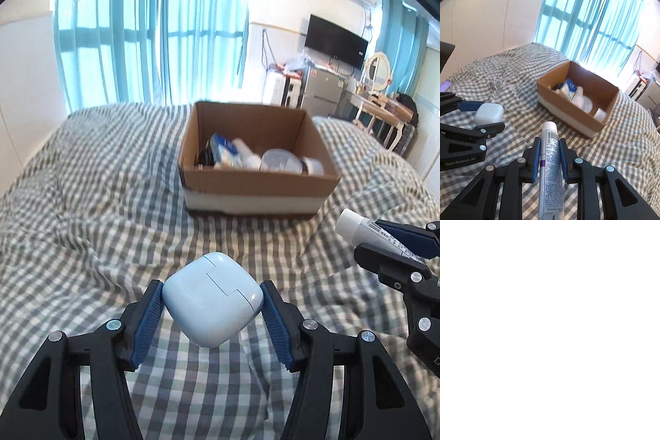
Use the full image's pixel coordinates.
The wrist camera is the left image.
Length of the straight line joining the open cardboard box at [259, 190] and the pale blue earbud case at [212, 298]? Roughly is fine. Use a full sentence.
Measured point to point, the open cardboard box at [259, 190] and the pale blue earbud case at [212, 298] are 8 in apart.
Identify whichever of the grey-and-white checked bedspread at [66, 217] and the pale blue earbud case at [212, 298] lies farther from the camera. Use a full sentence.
Between the grey-and-white checked bedspread at [66, 217] and the pale blue earbud case at [212, 298], the greater distance from the camera belongs to the grey-and-white checked bedspread.
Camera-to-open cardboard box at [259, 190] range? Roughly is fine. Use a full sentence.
The z-distance from the camera to the open cardboard box at [259, 190] is 11 in.
